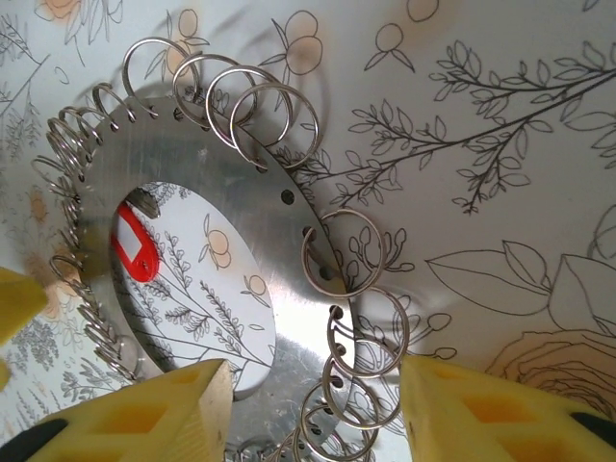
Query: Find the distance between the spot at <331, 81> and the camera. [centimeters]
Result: 9.3 centimeters
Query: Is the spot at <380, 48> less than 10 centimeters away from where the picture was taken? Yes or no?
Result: Yes
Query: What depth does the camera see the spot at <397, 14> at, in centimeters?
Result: 8.1 centimeters
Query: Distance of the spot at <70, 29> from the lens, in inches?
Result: 5.8 inches
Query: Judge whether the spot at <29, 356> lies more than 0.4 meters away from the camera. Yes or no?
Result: No
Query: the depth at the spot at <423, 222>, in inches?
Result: 3.5 inches
